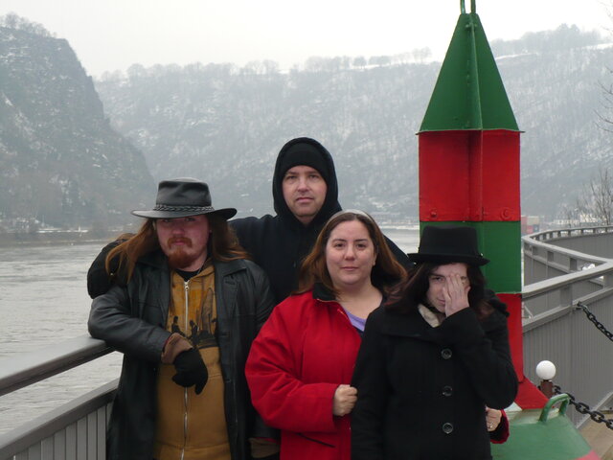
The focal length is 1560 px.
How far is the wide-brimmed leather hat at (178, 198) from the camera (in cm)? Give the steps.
Opposite edges: (131, 211), (237, 211)
Actual span ≈ 30.5 cm
Span in pixels = 237 − 131 = 106 px
Distance = focal length × actual span / span in pixels = 1560 × 30.5 / 106 = 448.9 cm
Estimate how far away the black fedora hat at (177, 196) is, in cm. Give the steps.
Opposite edges: (132, 211), (237, 212)
Actual span ≈ 30.4 cm
Span in pixels = √((237 − 132)² + (212 − 211)²) = 105 px
Distance = focal length × actual span / span in pixels = 1560 × 30.4 / 105 = 451.7 cm
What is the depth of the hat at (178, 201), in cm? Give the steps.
Opposite edges: (132, 211), (237, 211)
Actual span ≈ 30.3 cm
Span in pixels = 237 − 132 = 105 px
Distance = focal length × actual span / span in pixels = 1560 × 30.3 / 105 = 450.2 cm
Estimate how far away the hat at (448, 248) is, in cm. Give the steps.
Opposite edges: (408, 256), (488, 259)
Actual span ≈ 22.6 cm
Span in pixels = √((488 − 408)² + (259 − 256)²) = 80 px
Distance = focal length × actual span / span in pixels = 1560 × 22.6 / 80 = 440.7 cm
